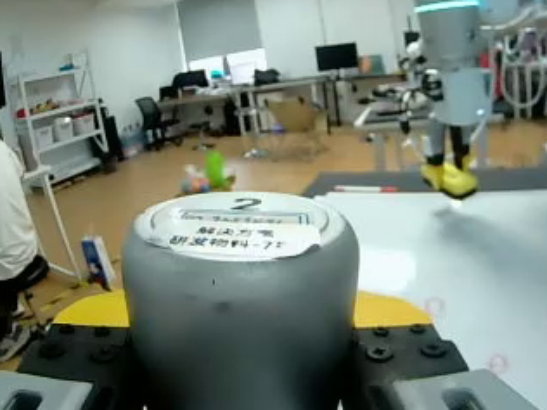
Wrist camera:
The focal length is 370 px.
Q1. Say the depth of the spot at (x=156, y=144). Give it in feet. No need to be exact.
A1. 18

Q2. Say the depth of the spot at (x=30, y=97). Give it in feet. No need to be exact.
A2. 13

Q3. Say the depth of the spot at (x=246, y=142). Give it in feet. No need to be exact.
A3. 16

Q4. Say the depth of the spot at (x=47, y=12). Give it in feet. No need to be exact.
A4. 12

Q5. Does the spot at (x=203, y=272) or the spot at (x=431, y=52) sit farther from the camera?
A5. spot at (x=431, y=52)

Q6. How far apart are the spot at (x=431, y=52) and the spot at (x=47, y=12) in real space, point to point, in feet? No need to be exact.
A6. 17

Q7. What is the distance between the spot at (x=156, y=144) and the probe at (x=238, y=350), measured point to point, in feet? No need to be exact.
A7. 19

